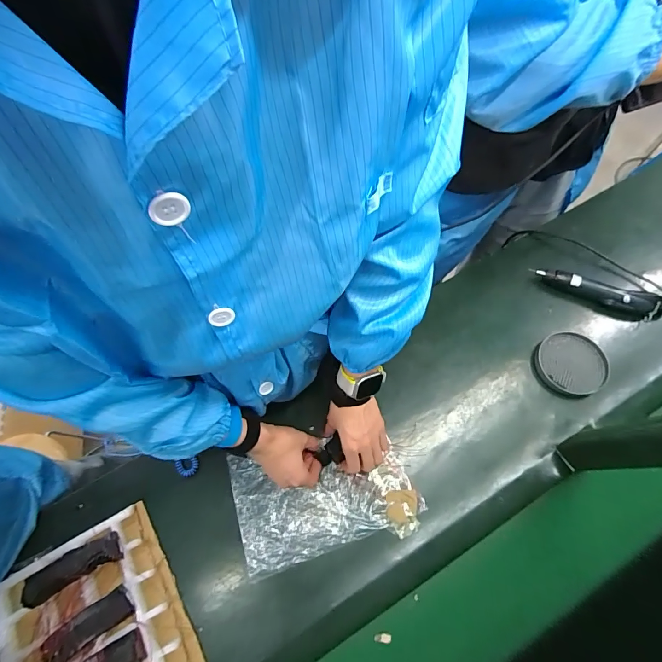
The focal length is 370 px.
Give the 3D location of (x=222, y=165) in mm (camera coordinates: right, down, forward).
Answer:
(-52, -80, 178)

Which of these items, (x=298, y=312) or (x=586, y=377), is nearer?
(x=298, y=312)

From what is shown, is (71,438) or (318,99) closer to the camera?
(318,99)

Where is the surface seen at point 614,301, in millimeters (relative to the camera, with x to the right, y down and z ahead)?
(526, -54, 683)

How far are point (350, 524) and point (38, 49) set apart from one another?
603mm

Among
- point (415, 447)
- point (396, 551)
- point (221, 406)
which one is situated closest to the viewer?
point (221, 406)

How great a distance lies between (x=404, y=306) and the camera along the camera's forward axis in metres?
0.420

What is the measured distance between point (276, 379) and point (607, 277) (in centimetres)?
70.7

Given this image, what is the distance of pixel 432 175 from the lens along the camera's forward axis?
1.023 feet

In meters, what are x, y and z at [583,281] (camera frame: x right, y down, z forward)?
(0.481, -0.094, 0.701)

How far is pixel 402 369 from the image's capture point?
67.2 cm

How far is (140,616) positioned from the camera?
19.83 inches

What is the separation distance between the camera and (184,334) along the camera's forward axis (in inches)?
11.45

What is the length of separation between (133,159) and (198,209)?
46 mm

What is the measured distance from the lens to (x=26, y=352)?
0.876 feet

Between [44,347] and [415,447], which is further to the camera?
[415,447]

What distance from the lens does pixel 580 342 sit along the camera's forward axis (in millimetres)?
668

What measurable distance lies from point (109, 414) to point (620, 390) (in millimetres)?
765

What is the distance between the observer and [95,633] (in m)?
0.494

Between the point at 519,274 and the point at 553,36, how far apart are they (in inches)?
17.34

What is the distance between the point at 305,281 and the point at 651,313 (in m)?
0.723

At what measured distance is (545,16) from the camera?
1.130ft

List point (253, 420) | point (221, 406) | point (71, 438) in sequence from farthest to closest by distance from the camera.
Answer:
point (71, 438) → point (253, 420) → point (221, 406)
